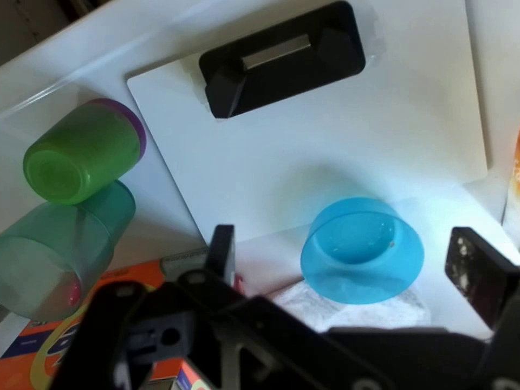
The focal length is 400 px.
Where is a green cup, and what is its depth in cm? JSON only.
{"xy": [89, 148], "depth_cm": 32.5}
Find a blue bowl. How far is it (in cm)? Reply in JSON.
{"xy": [358, 249], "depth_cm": 43.8}
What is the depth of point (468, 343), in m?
0.092
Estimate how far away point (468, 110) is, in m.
0.359
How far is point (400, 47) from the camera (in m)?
0.340
